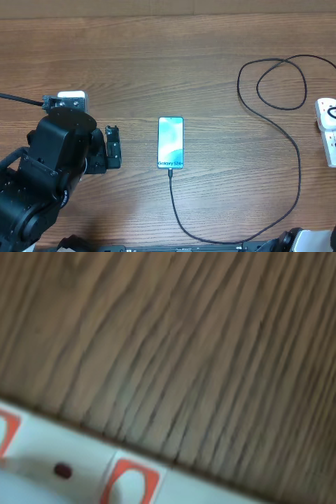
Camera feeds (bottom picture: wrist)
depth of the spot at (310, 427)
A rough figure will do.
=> 16 cm.
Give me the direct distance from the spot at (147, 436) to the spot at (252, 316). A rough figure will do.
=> 6 cm.
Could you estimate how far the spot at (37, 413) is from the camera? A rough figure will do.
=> 18 cm.
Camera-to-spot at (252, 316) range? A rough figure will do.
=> 17 cm.
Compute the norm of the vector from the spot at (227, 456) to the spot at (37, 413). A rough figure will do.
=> 8 cm.
